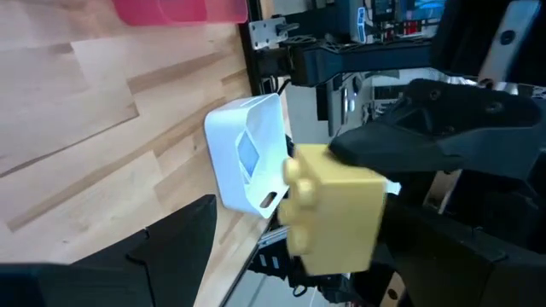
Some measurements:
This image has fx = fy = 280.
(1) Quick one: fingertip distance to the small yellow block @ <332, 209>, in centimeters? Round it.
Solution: Estimated at 3cm.
